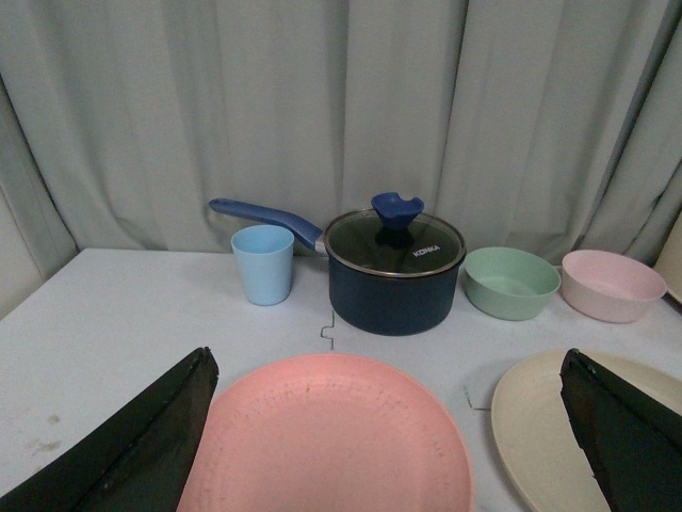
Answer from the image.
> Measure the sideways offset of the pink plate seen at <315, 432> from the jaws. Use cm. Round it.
3 left
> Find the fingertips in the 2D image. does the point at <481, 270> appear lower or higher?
higher
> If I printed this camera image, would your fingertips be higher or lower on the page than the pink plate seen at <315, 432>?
higher
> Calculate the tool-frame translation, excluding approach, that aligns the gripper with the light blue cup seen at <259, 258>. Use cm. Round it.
10 left, then 18 down
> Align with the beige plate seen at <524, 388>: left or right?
right
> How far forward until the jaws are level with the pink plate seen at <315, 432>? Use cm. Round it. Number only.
18
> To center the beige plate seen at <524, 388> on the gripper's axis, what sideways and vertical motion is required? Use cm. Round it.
17 right, then 25 down
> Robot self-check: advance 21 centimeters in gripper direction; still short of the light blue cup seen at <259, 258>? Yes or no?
yes
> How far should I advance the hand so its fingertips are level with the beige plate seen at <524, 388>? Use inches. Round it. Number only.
9
